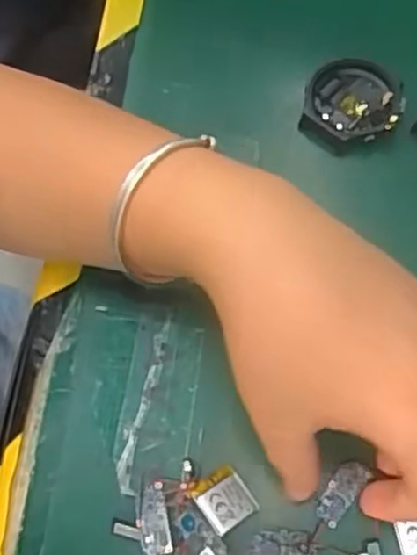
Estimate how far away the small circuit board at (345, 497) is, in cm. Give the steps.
Opposite edges: (361, 463), (320, 521)
Real size: about 3.0 cm
Size in pixels = sqrt((361 - 320)^2 + (521 - 463)^2) = 71 px
Focal length: about 690 px
Depth = focal length * real size / size in pixels = 690 * 3.0 / 71 = 29.2 cm
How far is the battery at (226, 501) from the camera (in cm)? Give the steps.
Opposite edges: (200, 478), (236, 526)
Real size: about 2.5 cm
Size in pixels = sqrt((236 - 200)^2 + (526 - 478)^2) = 60 px
Depth = focal length * real size / size in pixels = 690 * 2.5 / 60 = 28.8 cm
